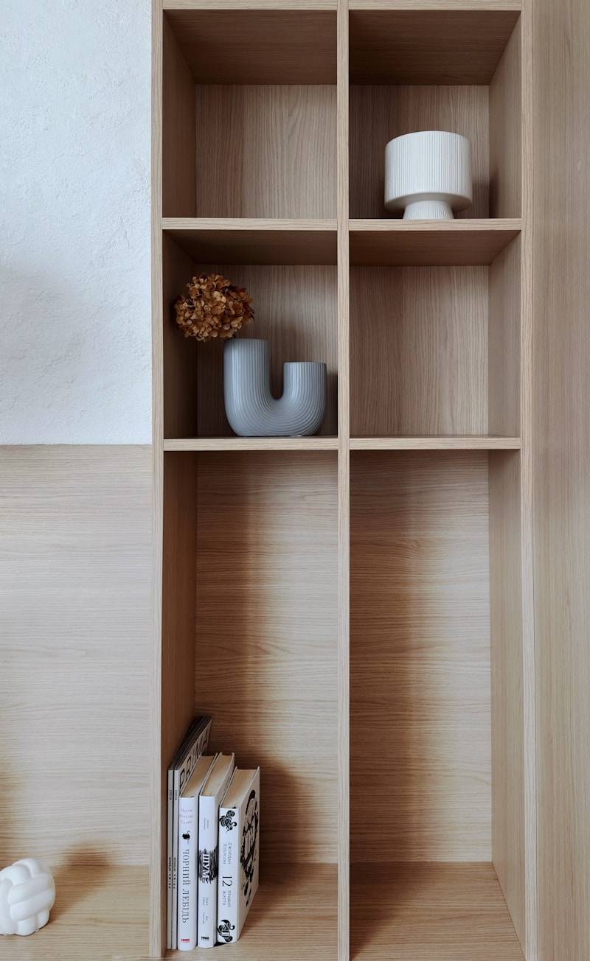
depth reading for the grey u-shaped vase at (x=260, y=399) = 154 centimeters
the dried brown floral arrangement depth = 149 centimeters
point (x=366, y=202) camera range = 167 centimeters
